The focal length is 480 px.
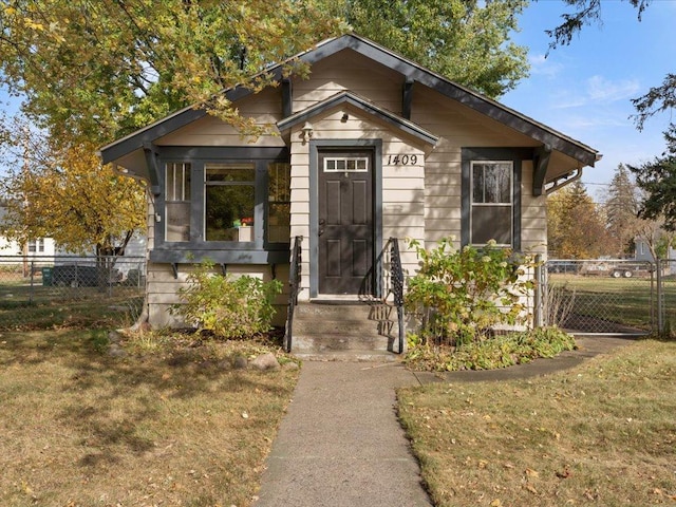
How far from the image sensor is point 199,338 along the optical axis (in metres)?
8.28

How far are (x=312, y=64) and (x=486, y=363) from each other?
609 centimetres

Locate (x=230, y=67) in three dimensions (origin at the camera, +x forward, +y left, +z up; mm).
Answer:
(7266, 1612, 2804)

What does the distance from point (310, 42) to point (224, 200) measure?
3.97 meters

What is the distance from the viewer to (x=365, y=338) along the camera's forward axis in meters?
7.59

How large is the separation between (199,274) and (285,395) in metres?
3.65

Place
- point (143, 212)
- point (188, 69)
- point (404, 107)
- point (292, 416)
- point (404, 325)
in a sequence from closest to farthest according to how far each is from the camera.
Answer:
point (292, 416)
point (188, 69)
point (404, 325)
point (404, 107)
point (143, 212)

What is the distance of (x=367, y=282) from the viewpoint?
8477 mm

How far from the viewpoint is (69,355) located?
294 inches

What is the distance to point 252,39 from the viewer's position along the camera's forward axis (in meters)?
6.38

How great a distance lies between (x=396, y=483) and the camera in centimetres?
353

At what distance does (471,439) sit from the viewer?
4.21m

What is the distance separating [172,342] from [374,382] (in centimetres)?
385

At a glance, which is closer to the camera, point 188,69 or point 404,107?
point 188,69

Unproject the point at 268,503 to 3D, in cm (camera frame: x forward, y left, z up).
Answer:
(323, 46, -167)

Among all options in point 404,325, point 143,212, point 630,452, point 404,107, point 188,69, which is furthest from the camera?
point 143,212

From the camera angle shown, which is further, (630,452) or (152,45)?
(152,45)

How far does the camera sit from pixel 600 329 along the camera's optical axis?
10461mm

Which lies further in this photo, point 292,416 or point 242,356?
point 242,356

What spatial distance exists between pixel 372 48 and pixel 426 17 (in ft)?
38.8

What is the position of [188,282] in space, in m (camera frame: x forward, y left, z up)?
(9.06, 2.80, -0.54)

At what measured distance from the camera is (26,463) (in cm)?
369

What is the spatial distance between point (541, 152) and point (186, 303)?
7072mm
